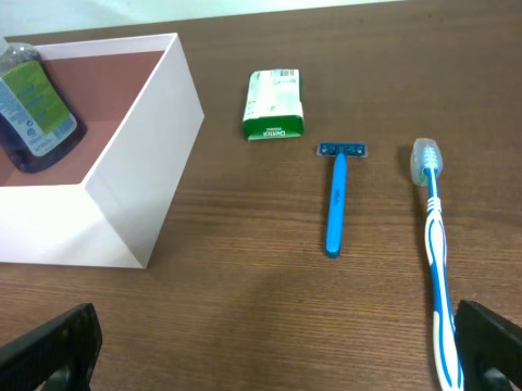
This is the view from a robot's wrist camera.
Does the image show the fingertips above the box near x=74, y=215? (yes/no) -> no
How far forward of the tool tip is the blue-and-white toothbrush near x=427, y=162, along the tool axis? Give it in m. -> 0.184m
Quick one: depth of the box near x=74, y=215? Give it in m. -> 0.216m
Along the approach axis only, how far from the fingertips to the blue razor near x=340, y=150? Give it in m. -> 0.227m
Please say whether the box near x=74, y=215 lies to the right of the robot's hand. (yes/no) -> no
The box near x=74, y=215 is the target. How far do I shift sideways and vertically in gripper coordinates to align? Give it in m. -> left: 0.120m / down: 0.031m
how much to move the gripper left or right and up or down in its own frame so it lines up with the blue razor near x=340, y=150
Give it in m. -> right: 0.062m / down: 0.023m
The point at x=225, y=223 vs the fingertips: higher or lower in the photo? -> higher
